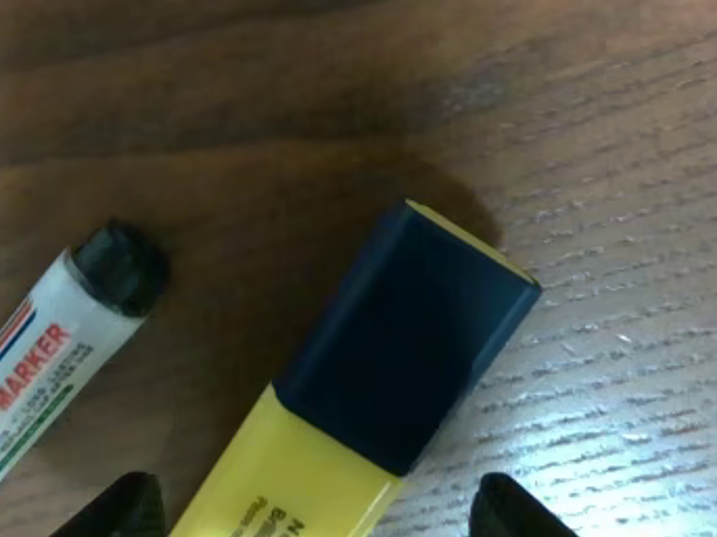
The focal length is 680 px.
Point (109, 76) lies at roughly 10.4 centimeters from the camera.
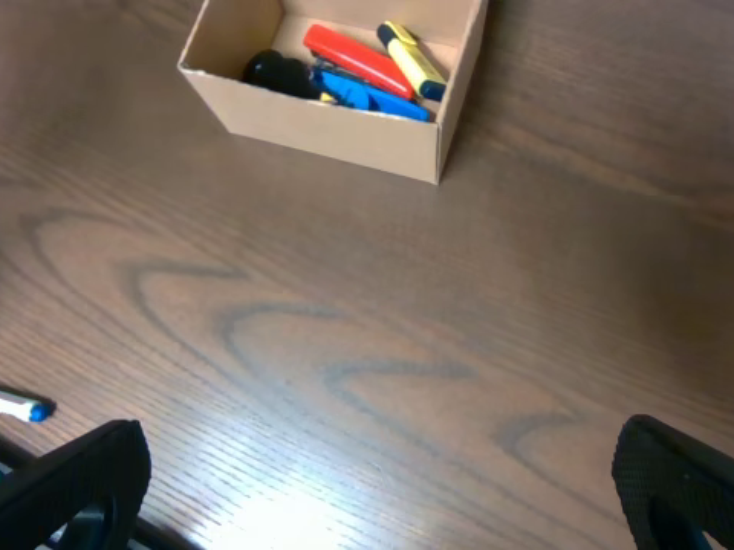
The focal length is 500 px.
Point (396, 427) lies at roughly 37.2 centimeters from the camera.
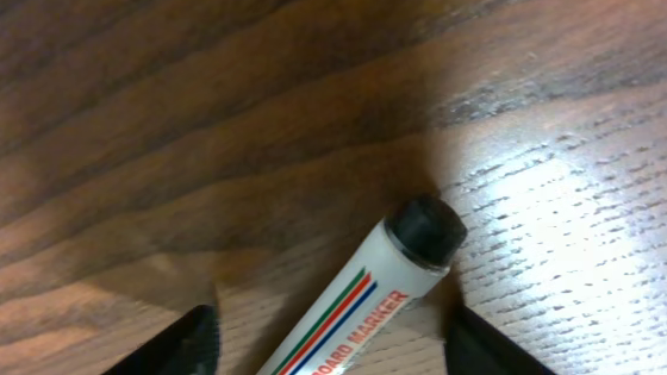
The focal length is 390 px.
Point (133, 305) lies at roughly 10.1 centimeters from the camera.
